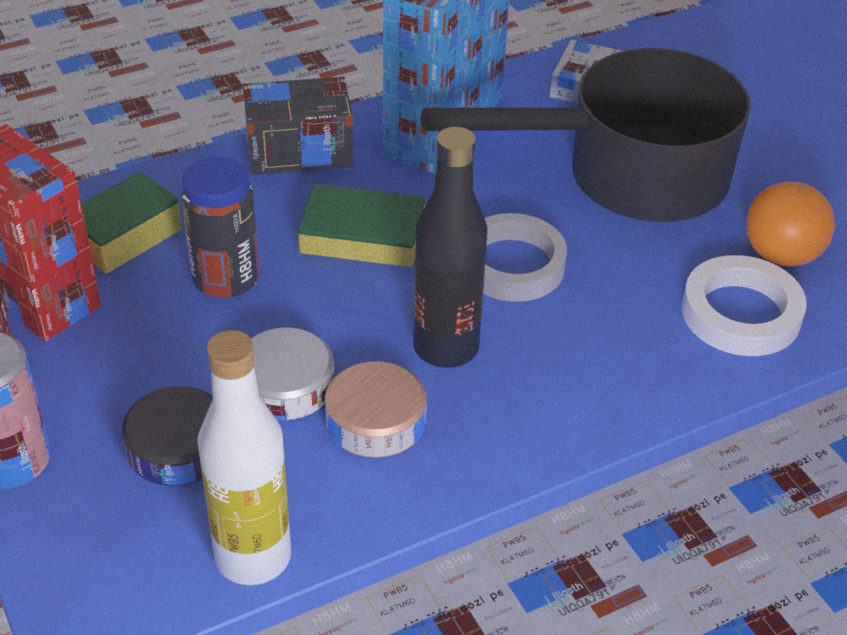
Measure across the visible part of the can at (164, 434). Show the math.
Physical size ≈ 8.4 cm
Opposite edges: (158, 484), (170, 387)
Size in pixels = sqrt((170 - 158)^2 + (484 - 387)^2) = 98 px
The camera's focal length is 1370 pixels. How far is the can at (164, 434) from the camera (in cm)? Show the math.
Depth = focal length * physical size / size in pixels = 1370 * 8.4 / 98 = 117.4 cm
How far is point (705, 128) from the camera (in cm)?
145.3
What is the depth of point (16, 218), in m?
1.131
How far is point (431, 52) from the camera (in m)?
1.318
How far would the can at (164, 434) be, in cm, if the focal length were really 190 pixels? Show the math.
Depth = focal length * physical size / size in pixels = 190 * 8.4 / 98 = 16.3 cm
